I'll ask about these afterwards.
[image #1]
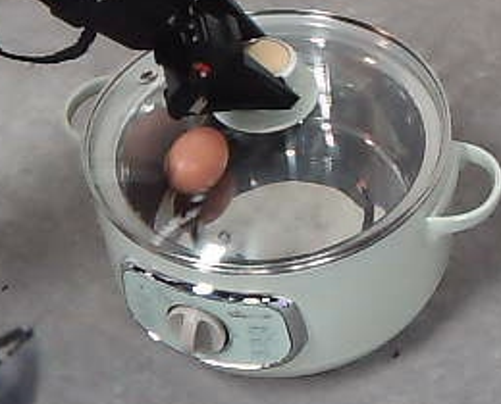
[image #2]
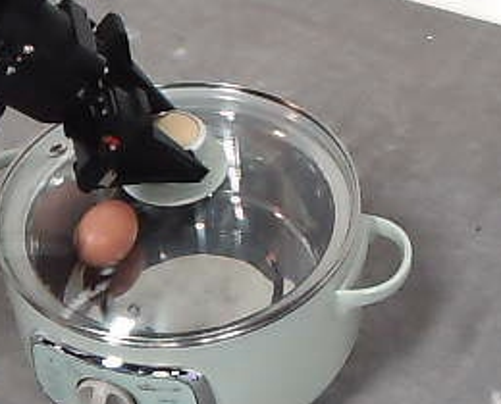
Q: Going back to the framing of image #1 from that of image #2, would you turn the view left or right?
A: left
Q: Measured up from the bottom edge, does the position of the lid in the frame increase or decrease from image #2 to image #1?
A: increase
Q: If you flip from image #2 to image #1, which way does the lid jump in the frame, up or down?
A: up
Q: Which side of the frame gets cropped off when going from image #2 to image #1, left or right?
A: right
